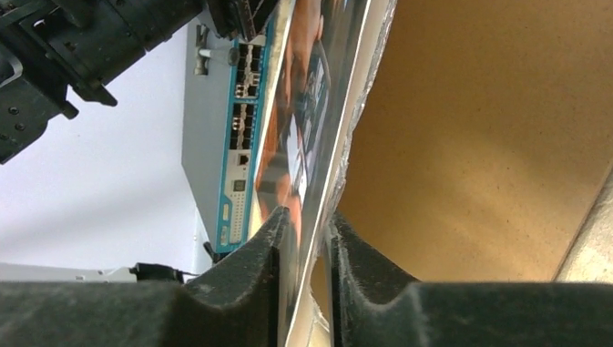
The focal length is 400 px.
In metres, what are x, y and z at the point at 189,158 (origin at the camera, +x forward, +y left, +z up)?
(0.680, 0.200, 0.026)

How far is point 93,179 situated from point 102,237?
128 mm

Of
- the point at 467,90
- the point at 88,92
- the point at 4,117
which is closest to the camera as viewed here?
the point at 467,90

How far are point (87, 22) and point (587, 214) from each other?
306 millimetres

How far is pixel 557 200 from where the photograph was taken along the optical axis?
15.6 centimetres

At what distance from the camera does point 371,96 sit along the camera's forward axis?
0.868ft

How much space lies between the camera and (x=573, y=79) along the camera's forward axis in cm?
14.8

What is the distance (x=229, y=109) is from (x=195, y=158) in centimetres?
20.9

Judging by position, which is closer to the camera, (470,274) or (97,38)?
(470,274)

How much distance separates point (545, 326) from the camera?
3.2 cm

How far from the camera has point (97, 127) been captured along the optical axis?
684mm

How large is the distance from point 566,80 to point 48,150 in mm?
747

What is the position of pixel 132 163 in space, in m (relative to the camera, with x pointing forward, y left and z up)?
(0.737, 0.324, 0.019)

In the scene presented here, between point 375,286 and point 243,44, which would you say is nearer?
point 375,286

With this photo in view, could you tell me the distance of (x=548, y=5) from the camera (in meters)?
0.154

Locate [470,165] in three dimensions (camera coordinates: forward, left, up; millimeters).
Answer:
(191, -80, 4)

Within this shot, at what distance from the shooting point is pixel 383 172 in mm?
255

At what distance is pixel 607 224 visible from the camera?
140 mm

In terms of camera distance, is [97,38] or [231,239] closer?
[97,38]

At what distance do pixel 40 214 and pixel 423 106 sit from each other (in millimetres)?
742

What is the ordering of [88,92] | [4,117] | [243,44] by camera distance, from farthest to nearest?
[243,44] > [88,92] > [4,117]

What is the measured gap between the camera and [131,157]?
730mm

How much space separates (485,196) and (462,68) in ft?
0.207
